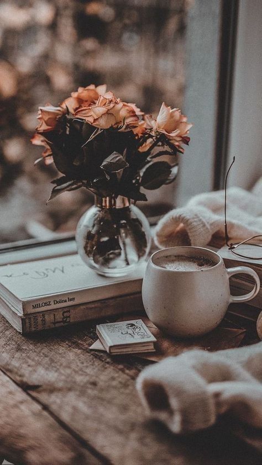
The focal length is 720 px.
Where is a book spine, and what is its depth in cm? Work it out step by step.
Position in the image: (80, 313)
Endpoints: (22, 325), (141, 300)
Apparent span = √((141 − 22)² + (325 − 300)²) = 122 px
Actual span ≈ 15.4 cm
Depth = focal length × actual span ÷ apparent span = 720 × 15.4 ÷ 122 = 90.9 cm
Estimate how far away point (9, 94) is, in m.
1.165
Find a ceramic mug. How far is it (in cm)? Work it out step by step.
Position in the image: (190, 293)
Endpoints: (143, 301), (259, 281)
Apparent span = √((259 − 143)² + (301 − 281)²) = 118 px
Actual span ≈ 13.7 cm
Depth = focal length × actual span ÷ apparent span = 720 × 13.7 ÷ 118 = 83.6 cm
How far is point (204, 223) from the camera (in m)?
0.973
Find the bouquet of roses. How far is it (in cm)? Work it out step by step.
Position in the image: (109, 144)
Endpoints: (34, 135), (182, 152)
Apparent span = √((182 − 34)² + (152 − 135)²) = 149 px
Actual span ≈ 19.0 cm
Depth = focal length × actual span ÷ apparent span = 720 × 19.0 ÷ 149 = 91.8 cm
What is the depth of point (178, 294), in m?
0.828
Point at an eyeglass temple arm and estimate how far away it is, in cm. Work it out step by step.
Position in the image: (225, 206)
Endpoints: (228, 246), (233, 157)
Apparent span = √((233 − 228)² + (246 − 157)²) = 89 px
Actual span ≈ 11.8 cm
Depth = focal length × actual span ÷ apparent span = 720 × 11.8 ÷ 89 = 95.5 cm
